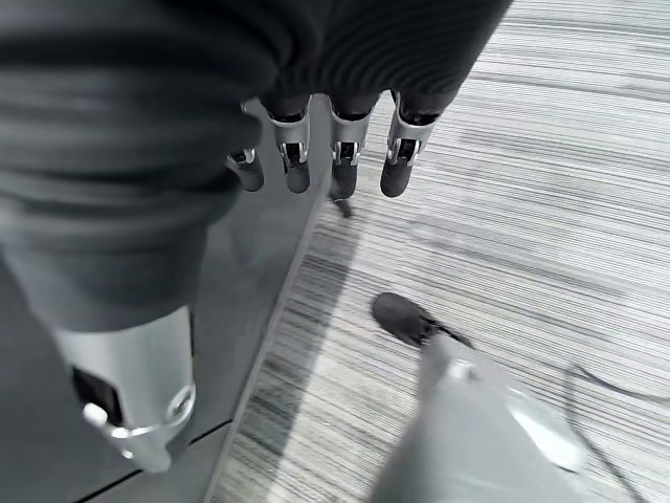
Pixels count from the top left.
### Determine the distance from the surface at x=552, y=376 to the surface at x=169, y=375. Report lengths in millimetres.
603 millimeters

### Checking: how far is the surface at x=582, y=218 from my camera right now in millimetres?
540 millimeters

### Is the surface at x=169, y=375 nearer the camera than the surface at x=592, y=34, or is it the reverse?
The surface at x=169, y=375

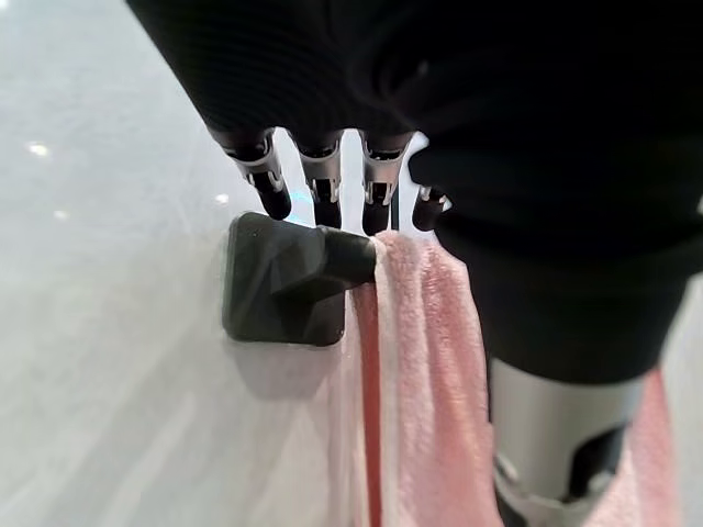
### Determine the distance from the surface at x=517, y=491 to the surface at x=528, y=440. Report lengths in millimetres.
17 millimeters

### Checking: how far is the surface at x=383, y=89 from my camera right now in millimetres?
57 millimeters

